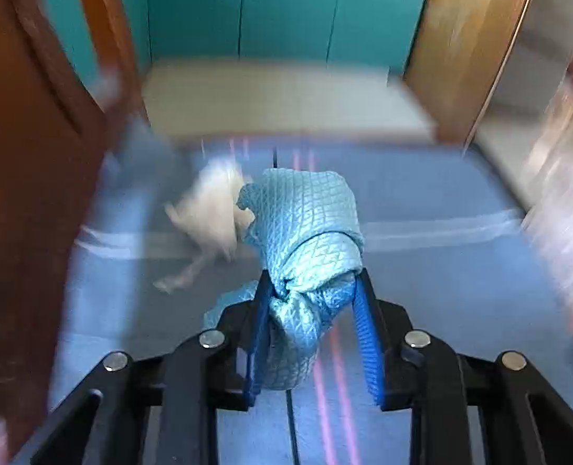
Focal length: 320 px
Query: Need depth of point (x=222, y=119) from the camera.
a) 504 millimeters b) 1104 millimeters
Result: b
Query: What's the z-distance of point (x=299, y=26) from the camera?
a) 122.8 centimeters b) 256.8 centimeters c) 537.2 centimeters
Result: a
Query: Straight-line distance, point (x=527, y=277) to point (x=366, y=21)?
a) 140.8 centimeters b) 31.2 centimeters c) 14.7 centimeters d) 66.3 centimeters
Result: a
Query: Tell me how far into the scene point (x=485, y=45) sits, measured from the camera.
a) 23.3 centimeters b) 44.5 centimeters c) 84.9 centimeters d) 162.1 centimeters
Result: c
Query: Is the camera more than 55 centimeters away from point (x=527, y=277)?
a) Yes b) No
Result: b
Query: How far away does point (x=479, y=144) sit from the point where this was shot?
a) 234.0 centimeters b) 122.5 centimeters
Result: b
